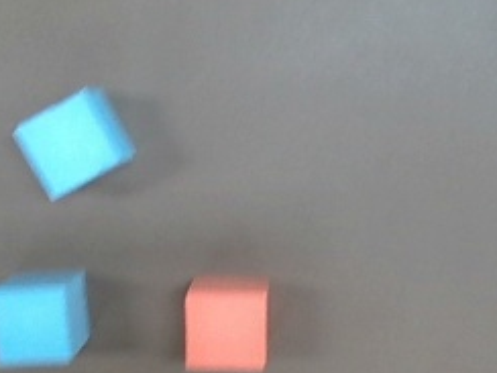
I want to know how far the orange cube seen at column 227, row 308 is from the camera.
approximately 0.610 metres
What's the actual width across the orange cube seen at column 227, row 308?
approximately 0.062 metres
